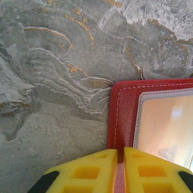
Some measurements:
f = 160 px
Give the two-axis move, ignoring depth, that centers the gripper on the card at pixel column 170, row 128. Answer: 3.4cm right, 0.8cm up
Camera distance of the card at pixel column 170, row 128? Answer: ~10.3cm
